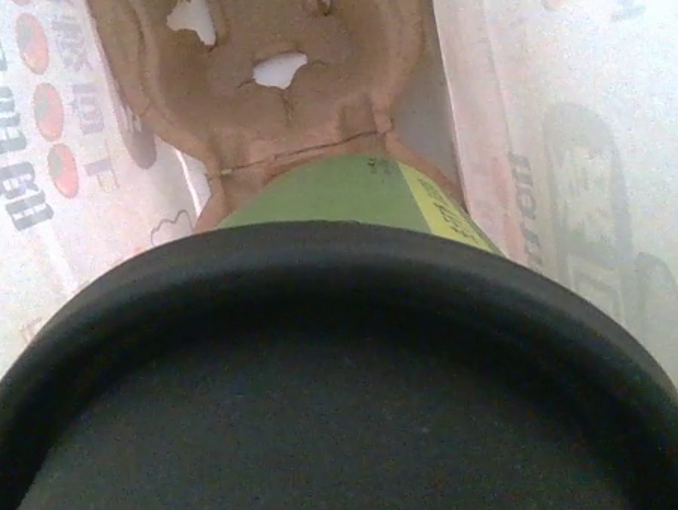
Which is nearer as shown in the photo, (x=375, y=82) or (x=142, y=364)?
(x=142, y=364)

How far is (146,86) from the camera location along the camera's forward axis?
0.576 ft

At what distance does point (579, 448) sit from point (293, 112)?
0.484 ft

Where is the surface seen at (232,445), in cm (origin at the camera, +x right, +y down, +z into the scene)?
(-0.9, 1.5, 4.7)

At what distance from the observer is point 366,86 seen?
180mm

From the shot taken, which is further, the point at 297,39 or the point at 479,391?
the point at 297,39

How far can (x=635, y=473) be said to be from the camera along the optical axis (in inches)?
2.47

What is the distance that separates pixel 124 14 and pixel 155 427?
152 millimetres

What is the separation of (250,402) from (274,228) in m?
0.02

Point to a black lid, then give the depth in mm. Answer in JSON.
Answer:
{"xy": [344, 412], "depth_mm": 48}

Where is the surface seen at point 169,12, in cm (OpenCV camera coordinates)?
(-5.0, -7.1, 17.4)

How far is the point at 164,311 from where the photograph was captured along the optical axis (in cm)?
5.6

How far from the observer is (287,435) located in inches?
1.83

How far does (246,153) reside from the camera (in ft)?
0.60

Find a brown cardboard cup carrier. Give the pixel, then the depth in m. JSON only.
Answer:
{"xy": [261, 35], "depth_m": 0.180}

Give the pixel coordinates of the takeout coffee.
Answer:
(351, 201)

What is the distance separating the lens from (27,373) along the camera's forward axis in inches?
2.24

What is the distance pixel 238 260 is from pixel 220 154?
0.448 feet

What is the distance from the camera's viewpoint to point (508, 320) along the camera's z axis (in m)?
0.06
